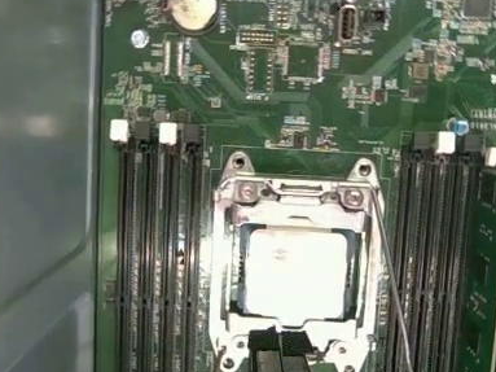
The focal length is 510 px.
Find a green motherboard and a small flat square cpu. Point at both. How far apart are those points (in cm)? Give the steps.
Green motherboard: at (395, 86), depth: about 22.6 cm
Small flat square cpu: at (294, 275), depth: about 22.7 cm
Offset in the image plane: about 9.5 cm
Depth offset = 22.7 - 22.6 = 0.1 cm
Straight-line distance = sqrt(offset in the image plane^2 + depth offset^2) = sqrt(9.5^2 + 0.1^2) = 9.5 cm
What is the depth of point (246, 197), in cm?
22.6
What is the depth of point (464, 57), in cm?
22.4
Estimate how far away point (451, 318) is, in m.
0.234
